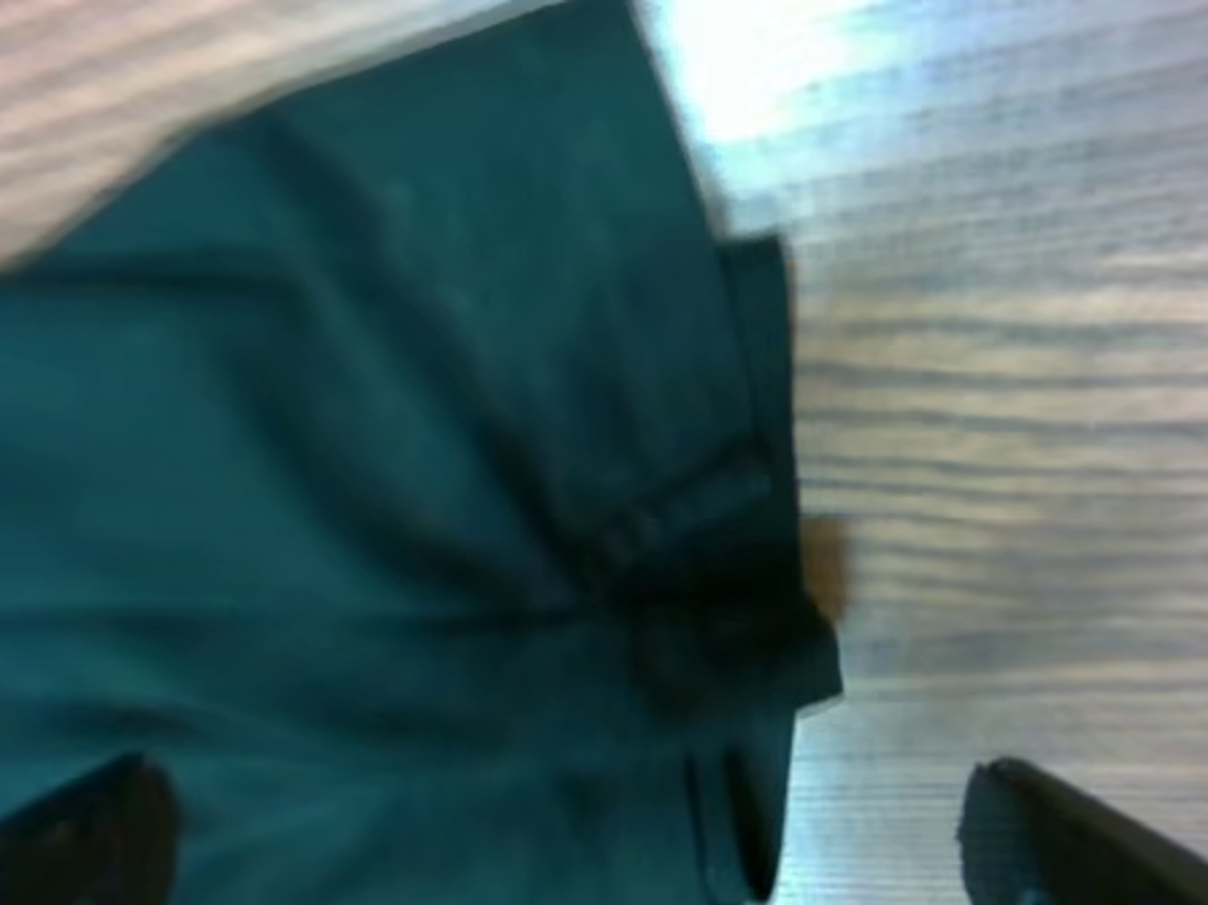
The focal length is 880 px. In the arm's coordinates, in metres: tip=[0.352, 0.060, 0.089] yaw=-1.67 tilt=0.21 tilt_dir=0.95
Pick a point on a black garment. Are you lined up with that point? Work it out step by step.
Black garment: pixel (285, 495)
Going straight down, the gripper lands at: (651, 509)
Offset right in the picture: about -0.080 m
Offset up in the picture: about -0.002 m
Picture right, in the arm's axes = (cos(yaw), sin(yaw)) = (cos(-1.67), sin(-1.67)) = (-0.099, -0.995)
Picture up, in the arm's axes = (-sin(yaw), cos(yaw)) = (0.995, -0.099)
Move = offset right * picture right + offset up * picture up = -0.080 * (-0.099, -0.995) + (-0.002) * (0.995, -0.099) = (0.006, 0.080) m
Goal = tip + move = (0.352, 0.060) + (0.006, 0.080) = (0.358, 0.140) m
Length of the move = sqrt(0.006^2 + 0.080^2) = 0.080 m
Lined up (within 0.02 m)? 0.080 >= 0.02, so no
